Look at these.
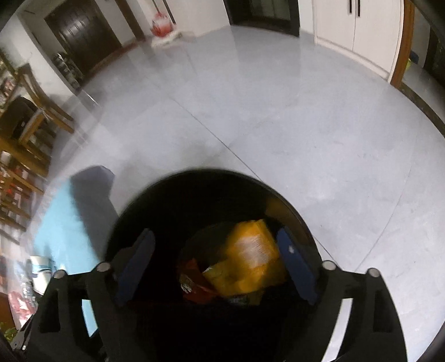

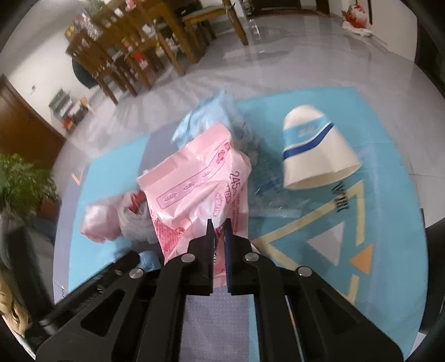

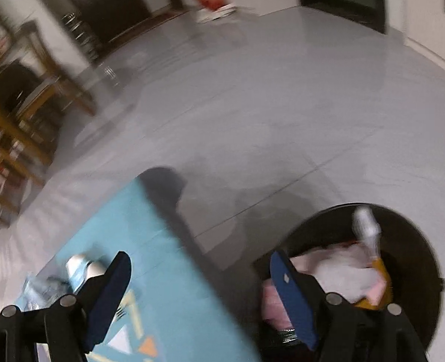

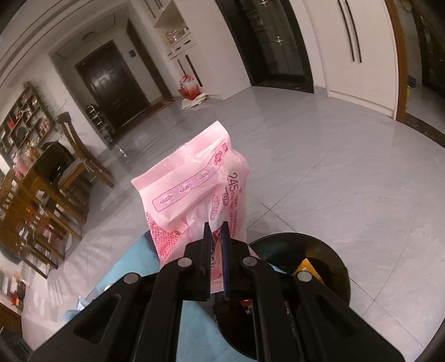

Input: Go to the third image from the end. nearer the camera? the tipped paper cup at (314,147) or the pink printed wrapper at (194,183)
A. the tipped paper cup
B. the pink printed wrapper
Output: B.
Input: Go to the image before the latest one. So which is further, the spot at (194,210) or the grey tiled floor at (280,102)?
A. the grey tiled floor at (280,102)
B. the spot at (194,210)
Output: A.
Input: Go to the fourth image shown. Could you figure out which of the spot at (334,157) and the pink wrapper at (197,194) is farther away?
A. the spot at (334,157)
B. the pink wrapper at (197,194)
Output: A.
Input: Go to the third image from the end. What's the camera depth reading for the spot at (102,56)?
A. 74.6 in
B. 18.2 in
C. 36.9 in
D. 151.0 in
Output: C.
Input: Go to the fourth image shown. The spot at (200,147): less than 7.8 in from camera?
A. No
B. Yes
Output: B.
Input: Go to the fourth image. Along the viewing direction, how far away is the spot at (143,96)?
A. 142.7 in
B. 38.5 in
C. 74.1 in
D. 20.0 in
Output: A.
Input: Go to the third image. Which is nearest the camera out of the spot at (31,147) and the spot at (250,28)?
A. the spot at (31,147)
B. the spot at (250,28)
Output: A.
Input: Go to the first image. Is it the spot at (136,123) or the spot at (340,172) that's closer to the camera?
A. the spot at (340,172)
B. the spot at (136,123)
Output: A.
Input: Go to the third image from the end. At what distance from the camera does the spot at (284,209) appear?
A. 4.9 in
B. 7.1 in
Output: B.
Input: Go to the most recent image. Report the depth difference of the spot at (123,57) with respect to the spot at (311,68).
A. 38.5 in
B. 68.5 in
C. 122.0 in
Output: B.
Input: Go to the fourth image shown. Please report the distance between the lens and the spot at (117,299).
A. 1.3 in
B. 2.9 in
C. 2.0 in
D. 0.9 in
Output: C.
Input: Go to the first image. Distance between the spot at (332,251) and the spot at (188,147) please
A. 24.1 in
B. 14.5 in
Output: A.
